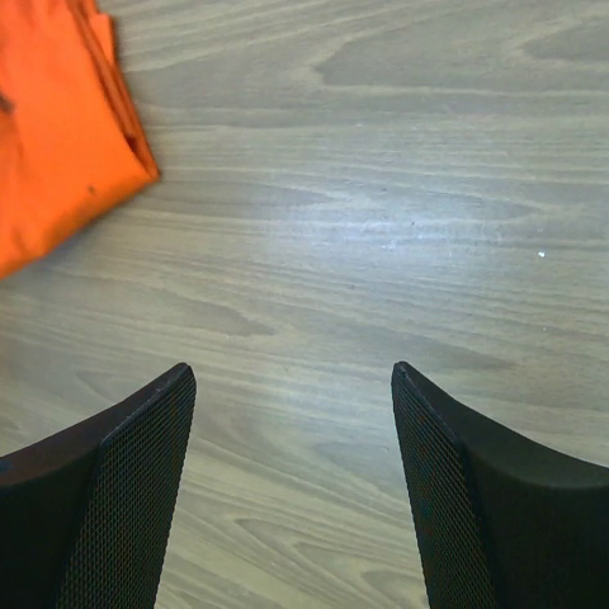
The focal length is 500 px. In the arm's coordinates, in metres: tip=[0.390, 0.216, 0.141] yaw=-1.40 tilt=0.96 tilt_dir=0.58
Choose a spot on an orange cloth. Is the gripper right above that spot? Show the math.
Orange cloth: pixel (23, 140)
Going straight down, the gripper lands at: (419, 339)
Gap right in the image: about -0.285 m
Gap up in the image: about 0.142 m
Image right, in the arm's axes = (cos(yaw), sin(yaw)) = (cos(-1.40), sin(-1.40)) = (0.170, -0.985)
Image up, in the arm's axes = (-sin(yaw), cos(yaw)) = (0.985, 0.170)
Move = gap right * image right + gap up * image up = -0.285 * (0.170, -0.985) + 0.142 * (0.985, 0.170) = (0.091, 0.305) m
Goal = tip + move = (0.390, 0.216) + (0.091, 0.305) = (0.481, 0.521) m
Distance to move = sqrt(0.091^2 + 0.305^2) = 0.318 m
Lined up (within 0.02 m)? 0.318 >= 0.02, so no
